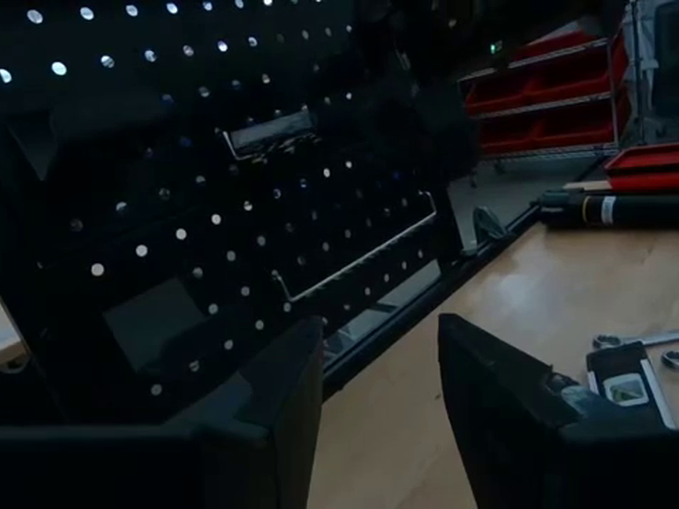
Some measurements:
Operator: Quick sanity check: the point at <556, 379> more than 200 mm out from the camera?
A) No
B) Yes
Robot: A
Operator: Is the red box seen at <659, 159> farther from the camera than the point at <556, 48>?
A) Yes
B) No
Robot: B
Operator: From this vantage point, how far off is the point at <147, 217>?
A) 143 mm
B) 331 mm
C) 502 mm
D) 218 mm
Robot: B
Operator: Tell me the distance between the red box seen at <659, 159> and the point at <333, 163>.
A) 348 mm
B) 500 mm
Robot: B
